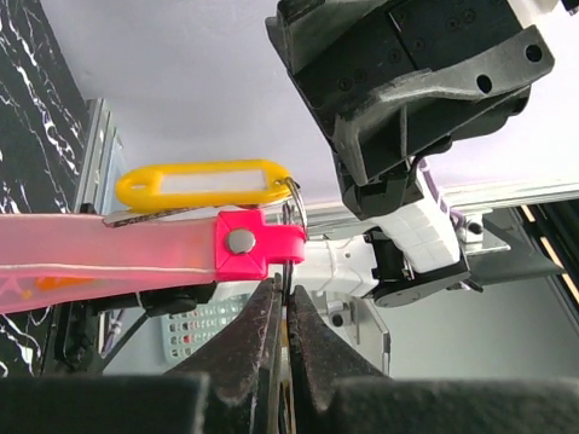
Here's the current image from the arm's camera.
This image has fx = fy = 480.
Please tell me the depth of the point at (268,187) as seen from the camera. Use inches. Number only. 5.0
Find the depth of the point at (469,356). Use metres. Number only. 2.474
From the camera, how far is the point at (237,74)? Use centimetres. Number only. 66.2
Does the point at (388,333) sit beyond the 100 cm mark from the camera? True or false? false
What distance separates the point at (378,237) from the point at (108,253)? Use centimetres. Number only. 47.6
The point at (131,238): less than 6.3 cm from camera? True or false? false
